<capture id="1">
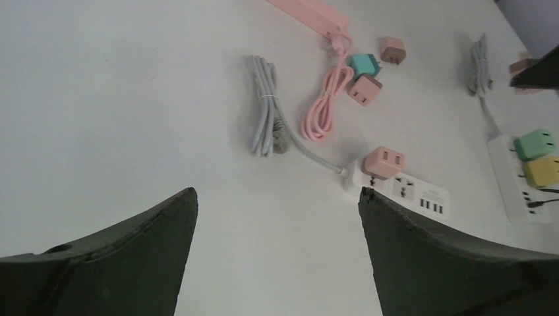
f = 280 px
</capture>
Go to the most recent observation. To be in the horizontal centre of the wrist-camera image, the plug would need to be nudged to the left.
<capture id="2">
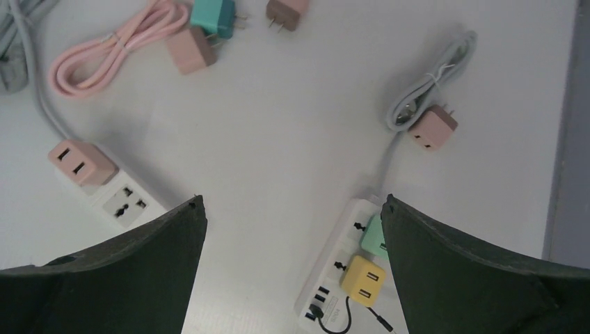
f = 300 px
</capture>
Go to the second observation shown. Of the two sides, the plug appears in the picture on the left.
